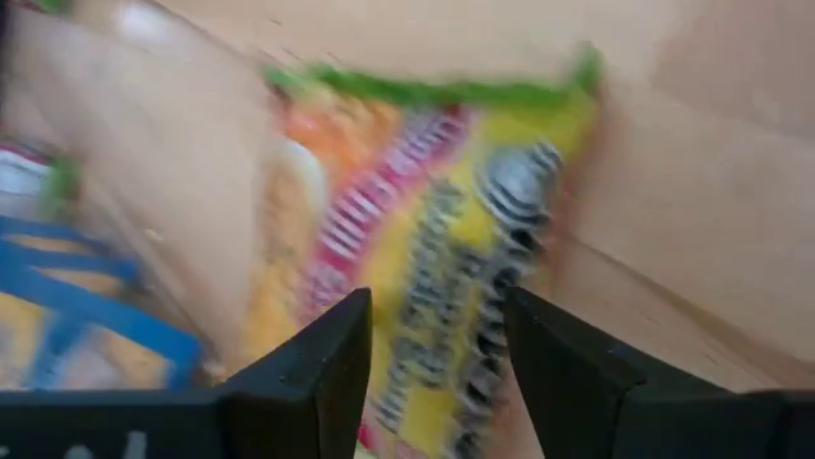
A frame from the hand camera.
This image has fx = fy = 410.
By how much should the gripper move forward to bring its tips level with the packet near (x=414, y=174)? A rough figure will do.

The packet near (x=414, y=174) is 0.02 m ahead.

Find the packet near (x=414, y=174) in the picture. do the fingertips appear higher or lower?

In the picture, the fingertips appear lower than the packet near (x=414, y=174).

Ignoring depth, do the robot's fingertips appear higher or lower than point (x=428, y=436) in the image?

In the image, the robot's fingertips appear higher than point (x=428, y=436).

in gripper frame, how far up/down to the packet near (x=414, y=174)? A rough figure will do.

It's 0.03 m up.

